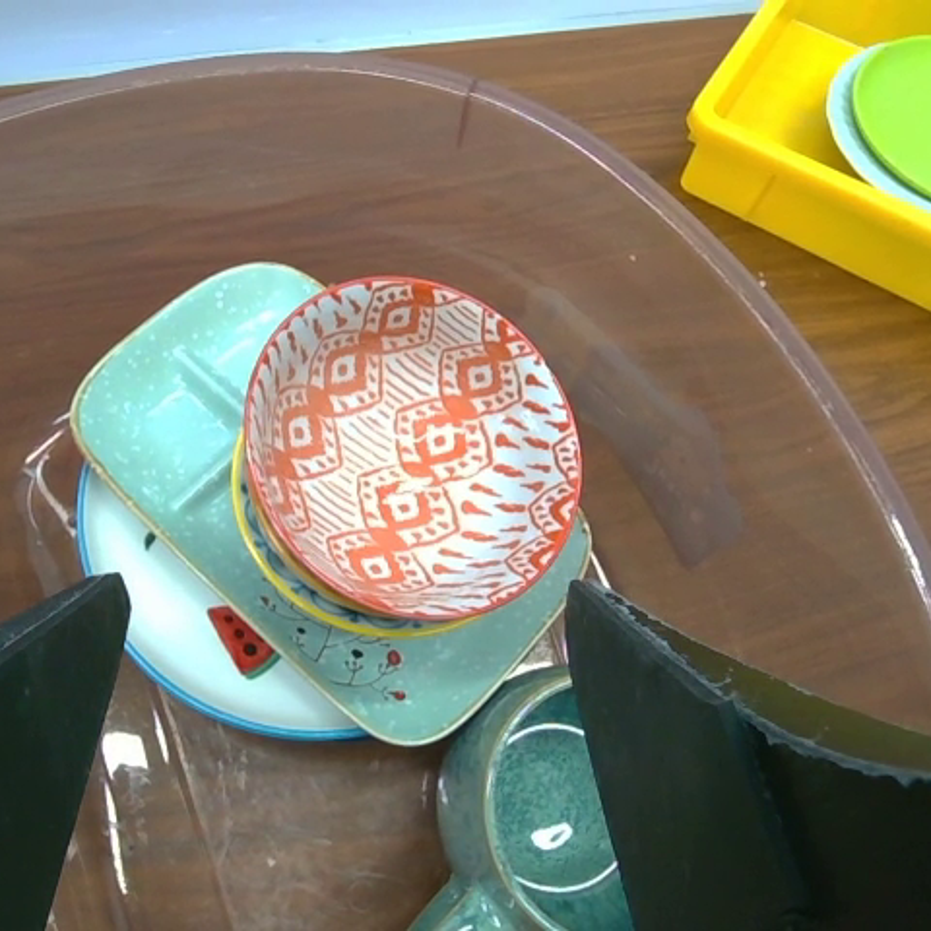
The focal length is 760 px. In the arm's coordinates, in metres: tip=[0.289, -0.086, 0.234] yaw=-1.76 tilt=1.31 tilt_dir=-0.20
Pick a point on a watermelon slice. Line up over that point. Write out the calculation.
Watermelon slice: pixel (253, 658)
Where the gripper would land: (348, 722)
Gap right in the picture ≈ -0.038 m
Gap up in the picture ≈ 0.025 m
Picture right, in the arm's axes = (cos(yaw), sin(yaw)) = (cos(-1.76), sin(-1.76)) = (-0.188, -0.982)
Picture up, in the arm's axes = (-sin(yaw), cos(yaw)) = (0.982, -0.188)
Move = gap right × picture right + gap up × picture up = -0.038 × (-0.188, -0.982) + 0.025 × (0.982, -0.188) = (0.032, 0.033) m
Goal = tip + move = (0.289, -0.086) + (0.032, 0.033) = (0.321, -0.053) m
Length of the move = √(0.032² + 0.033²) = 0.046 m
Already lined up (within 0.02 m)? 0.046 ≥ 0.02, so no
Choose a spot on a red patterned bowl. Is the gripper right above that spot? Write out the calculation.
Red patterned bowl: pixel (414, 441)
Where the gripper would land: (348, 722)
Gap right in the picture ≈ 0.025 m
Gap up in the picture ≈ 0.098 m
Picture right, in the arm's axes = (cos(yaw), sin(yaw)) = (cos(-1.76), sin(-1.76)) = (-0.188, -0.982)
Picture up, in the arm's axes = (-sin(yaw), cos(yaw)) = (0.982, -0.188)
Move = gap right × picture right + gap up × picture up = 0.025 × (-0.188, -0.982) + 0.098 × (0.982, -0.188) = (0.092, -0.043) m
Goal = tip + move = (0.289, -0.086) + (0.092, -0.043) = (0.381, -0.129) m
Length of the move = √(0.092² + (-0.043)²) = 0.102 m
Lined up (within 0.02 m)? 0.102 ≥ 0.02, so no
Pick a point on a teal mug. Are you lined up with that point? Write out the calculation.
Teal mug: pixel (524, 838)
Where the gripper would land: (348, 722)
Gap right in the picture ≈ 0.076 m
Gap up in the picture ≈ -0.040 m
Picture right, in the arm's axes = (cos(yaw), sin(yaw)) = (cos(-1.76), sin(-1.76)) = (-0.188, -0.982)
Picture up, in the arm's axes = (-sin(yaw), cos(yaw)) = (0.982, -0.188)
Move = gap right × picture right + gap up × picture up = 0.076 × (-0.188, -0.982) + (-0.040) × (0.982, -0.188) = (-0.054, -0.067) m
Goal = tip + move = (0.289, -0.086) + (-0.054, -0.067) = (0.235, -0.153) m
Length of the move = √((-0.054)² + (-0.067)²) = 0.086 m
Lined up (within 0.02 m)? 0.086 ≥ 0.02, so no
